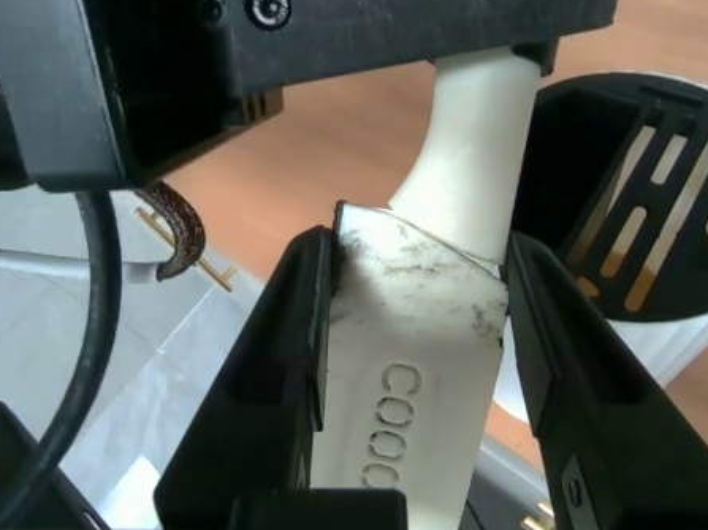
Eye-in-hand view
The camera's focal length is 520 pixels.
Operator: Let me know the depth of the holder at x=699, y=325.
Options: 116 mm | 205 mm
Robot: 205 mm
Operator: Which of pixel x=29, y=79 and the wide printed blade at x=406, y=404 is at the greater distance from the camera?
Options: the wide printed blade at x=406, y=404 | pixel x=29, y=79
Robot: the wide printed blade at x=406, y=404
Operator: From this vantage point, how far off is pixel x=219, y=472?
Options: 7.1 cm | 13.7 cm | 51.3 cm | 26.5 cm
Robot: 7.1 cm
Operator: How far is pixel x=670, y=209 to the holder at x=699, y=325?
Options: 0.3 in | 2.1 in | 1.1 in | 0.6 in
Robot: 2.1 in
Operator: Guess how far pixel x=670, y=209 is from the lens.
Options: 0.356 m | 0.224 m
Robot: 0.224 m
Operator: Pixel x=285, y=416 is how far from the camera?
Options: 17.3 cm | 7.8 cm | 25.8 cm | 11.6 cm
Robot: 7.8 cm
